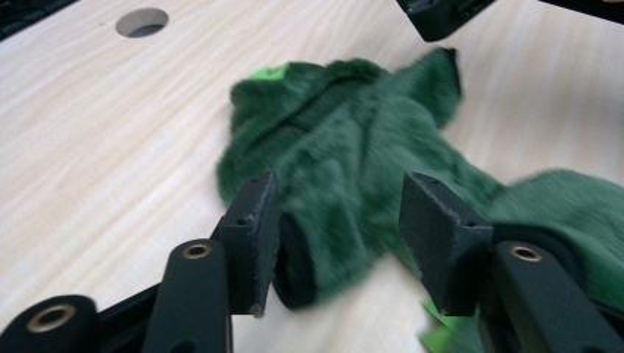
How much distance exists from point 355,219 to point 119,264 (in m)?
0.14

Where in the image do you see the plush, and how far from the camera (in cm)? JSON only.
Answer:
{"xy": [339, 214], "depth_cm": 16.5}

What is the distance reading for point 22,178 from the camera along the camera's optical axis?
21.5cm

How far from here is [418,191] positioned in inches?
3.58

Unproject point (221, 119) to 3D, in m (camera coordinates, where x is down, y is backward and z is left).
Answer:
(-0.043, -0.243, 0.069)

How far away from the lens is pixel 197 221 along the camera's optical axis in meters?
0.20

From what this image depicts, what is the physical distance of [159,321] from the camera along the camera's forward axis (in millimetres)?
51

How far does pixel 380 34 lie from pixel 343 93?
12.4cm

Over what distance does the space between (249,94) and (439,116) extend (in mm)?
122

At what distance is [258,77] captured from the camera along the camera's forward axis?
0.23m

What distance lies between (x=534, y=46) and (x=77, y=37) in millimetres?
426

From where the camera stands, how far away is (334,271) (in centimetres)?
16.3

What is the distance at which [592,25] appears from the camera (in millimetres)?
307

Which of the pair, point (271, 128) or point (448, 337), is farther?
point (271, 128)

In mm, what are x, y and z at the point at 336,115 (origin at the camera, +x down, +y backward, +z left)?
(-38, -199, -15)

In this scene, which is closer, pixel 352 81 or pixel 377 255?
pixel 377 255

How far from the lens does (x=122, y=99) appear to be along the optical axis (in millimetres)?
255
